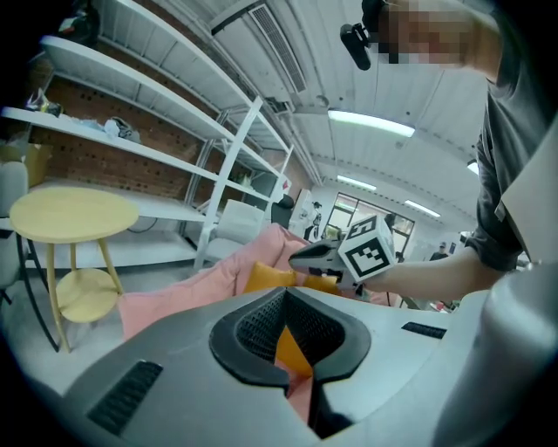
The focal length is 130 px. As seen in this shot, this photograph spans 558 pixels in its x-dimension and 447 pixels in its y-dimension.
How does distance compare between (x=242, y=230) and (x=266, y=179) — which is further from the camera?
(x=266, y=179)

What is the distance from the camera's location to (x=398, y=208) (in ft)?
14.065

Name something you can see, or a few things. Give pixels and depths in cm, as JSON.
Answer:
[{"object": "large cushion", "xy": [266, 277], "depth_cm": 43.7}]

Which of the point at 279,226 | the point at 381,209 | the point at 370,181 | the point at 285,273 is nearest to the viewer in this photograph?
the point at 285,273

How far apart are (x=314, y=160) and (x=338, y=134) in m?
1.367

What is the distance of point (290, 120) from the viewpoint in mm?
2028

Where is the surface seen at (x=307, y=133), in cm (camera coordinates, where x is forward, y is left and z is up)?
(282.3, -59.4, 216.6)

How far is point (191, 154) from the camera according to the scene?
137.1 centimetres

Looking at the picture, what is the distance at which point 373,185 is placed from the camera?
3384mm

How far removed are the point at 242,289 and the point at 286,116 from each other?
2.790 meters

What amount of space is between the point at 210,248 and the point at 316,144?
349.2cm

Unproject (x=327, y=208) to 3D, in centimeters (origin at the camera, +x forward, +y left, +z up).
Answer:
(549.4, -191.6, 60.8)

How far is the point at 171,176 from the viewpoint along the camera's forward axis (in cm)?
127.3

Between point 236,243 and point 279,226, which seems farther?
point 236,243

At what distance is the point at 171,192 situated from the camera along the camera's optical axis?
52.73 inches

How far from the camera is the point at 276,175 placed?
2.040 meters

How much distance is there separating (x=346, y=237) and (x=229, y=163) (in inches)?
53.44

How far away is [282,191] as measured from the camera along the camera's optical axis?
94.87 inches
